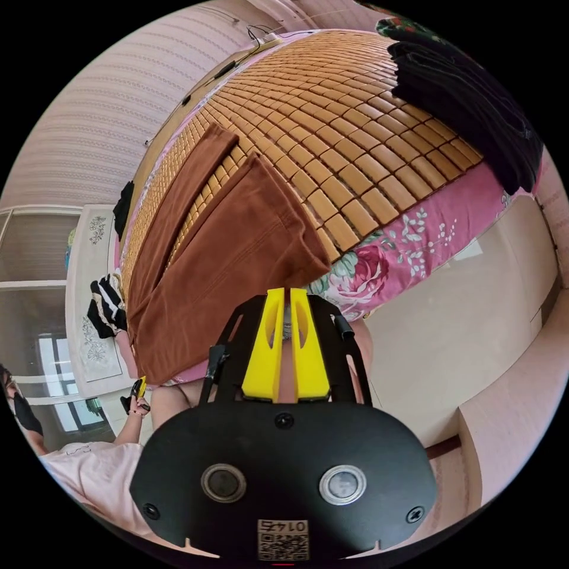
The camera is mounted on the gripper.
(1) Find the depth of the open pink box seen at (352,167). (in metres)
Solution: not in frame
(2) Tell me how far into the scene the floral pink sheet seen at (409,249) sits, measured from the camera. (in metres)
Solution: 0.146 m
